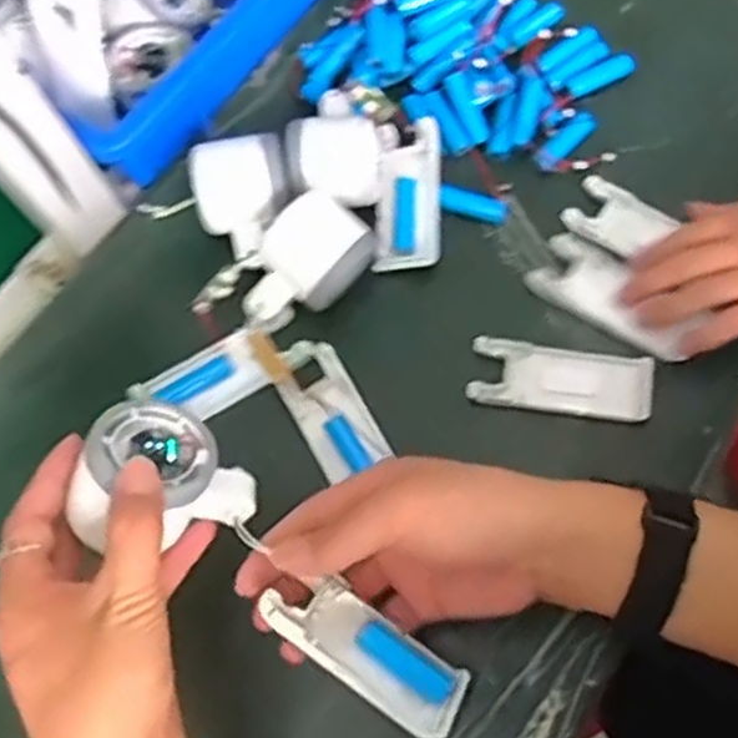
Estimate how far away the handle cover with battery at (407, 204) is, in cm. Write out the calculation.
Edge pixels: (416, 120), (413, 269)
Physical size ≈ 9.7 cm
Apparent size = sqrt((416 - 413)^2 + (269 - 120)^2) = 149 px
Focal length ≈ 890 px
Depth = focal length * physical size / apparent size = 890 * 9.7 / 149 = 57.9 cm
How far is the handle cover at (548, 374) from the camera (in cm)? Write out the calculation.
Edge pixels: (466, 385), (651, 409)
Physical size ≈ 11.2 cm
Apparent size = sqrt((651 - 466)^2 + (409 - 385)^2) = 187 px
Depth = focal length * physical size / apparent size = 890 * 11.2 / 187 = 53.3 cm
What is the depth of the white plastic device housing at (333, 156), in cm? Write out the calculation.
Edge pixels: (285, 152), (383, 152)
Physical size ≈ 6.3 cm
Apparent size = 383 - 285 = 98 px
Depth = focal length * physical size / apparent size = 890 * 6.3 / 98 = 57.2 cm
